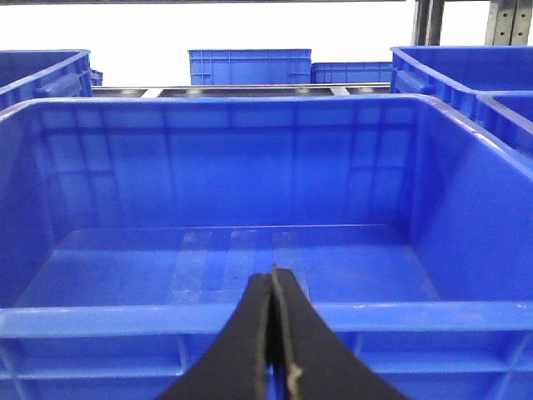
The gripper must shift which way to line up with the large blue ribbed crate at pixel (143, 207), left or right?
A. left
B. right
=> A. left
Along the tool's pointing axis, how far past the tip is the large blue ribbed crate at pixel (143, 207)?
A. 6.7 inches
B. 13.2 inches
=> B. 13.2 inches
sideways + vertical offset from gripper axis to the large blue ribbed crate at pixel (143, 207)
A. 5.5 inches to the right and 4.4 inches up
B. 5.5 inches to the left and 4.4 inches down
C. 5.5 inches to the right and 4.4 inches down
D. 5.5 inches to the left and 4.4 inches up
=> B. 5.5 inches to the left and 4.4 inches down
